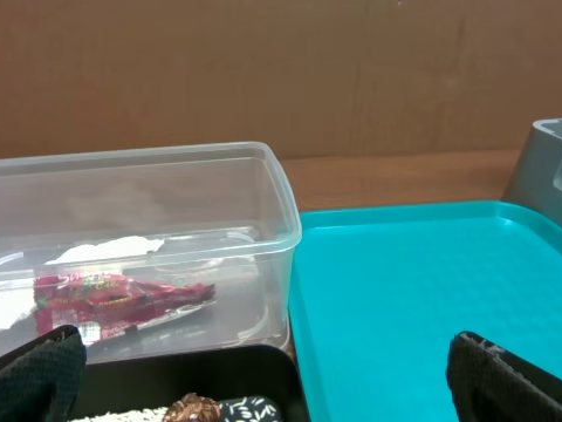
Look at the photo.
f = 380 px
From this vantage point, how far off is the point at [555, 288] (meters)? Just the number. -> 0.346
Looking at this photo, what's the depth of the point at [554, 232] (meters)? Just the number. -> 0.413
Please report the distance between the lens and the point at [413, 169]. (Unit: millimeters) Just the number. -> 577
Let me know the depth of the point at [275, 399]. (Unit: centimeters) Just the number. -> 25.4
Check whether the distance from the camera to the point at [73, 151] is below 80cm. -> Yes
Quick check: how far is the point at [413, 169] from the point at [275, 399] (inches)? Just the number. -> 16.7
